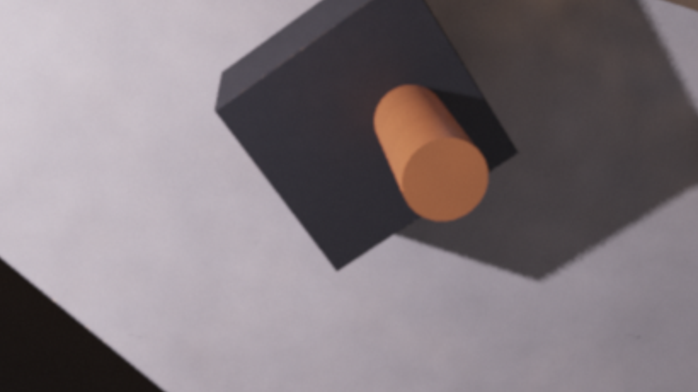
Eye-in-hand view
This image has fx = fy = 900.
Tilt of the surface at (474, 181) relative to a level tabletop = 0 deg
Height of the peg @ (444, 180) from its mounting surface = 0.06 metres
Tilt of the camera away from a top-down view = 20 deg
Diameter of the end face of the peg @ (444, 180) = 0.02 metres
